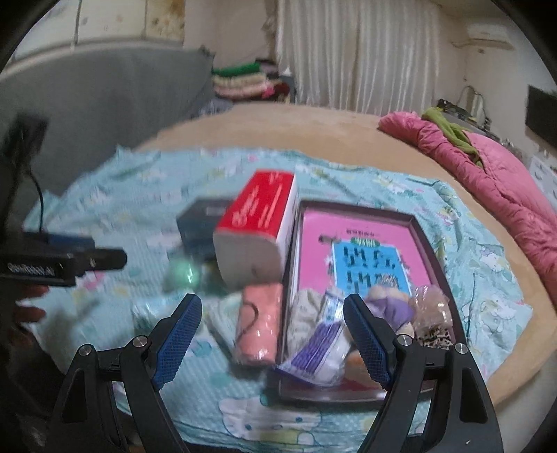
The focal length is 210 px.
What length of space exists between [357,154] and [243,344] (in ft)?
2.210

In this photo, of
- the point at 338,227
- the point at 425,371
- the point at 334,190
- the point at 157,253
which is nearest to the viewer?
the point at 425,371

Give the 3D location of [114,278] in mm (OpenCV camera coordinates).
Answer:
(-244, 61, 258)

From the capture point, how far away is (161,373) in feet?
0.197

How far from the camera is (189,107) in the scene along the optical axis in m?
1.163

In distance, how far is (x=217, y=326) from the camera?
0.212m

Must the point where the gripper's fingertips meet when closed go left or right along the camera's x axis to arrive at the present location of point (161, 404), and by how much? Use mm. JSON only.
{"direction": "left", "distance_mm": 36}

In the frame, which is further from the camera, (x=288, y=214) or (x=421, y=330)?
(x=288, y=214)

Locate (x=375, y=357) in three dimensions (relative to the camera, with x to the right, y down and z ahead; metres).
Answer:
(0.040, 0.047, 0.069)

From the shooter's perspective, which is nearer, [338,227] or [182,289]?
[182,289]

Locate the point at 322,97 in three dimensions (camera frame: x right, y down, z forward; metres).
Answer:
(0.609, -1.793, 2.264)

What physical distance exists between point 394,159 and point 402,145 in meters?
0.286

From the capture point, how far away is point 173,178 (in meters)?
0.508

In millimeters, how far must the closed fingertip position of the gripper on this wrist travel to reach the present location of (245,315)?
89

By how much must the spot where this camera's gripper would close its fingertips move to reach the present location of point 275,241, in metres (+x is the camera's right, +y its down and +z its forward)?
(-0.001, -0.034, 0.086)

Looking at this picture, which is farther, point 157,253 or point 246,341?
point 157,253

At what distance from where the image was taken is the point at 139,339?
69 millimetres

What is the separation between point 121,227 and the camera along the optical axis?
0.360 meters

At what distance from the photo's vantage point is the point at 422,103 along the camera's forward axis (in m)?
2.031

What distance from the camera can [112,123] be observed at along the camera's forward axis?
1.989 feet

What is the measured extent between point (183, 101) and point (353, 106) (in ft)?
7.124

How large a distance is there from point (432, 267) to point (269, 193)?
10.79 inches

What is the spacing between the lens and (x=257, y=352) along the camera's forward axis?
16.6 cm

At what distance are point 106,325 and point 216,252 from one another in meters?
0.188

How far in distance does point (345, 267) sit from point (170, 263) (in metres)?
0.257

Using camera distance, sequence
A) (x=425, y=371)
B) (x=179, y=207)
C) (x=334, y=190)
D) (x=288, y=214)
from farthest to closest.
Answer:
(x=334, y=190) → (x=179, y=207) → (x=288, y=214) → (x=425, y=371)

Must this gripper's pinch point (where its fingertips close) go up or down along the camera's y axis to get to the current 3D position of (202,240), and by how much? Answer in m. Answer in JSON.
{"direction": "up", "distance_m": 0.034}
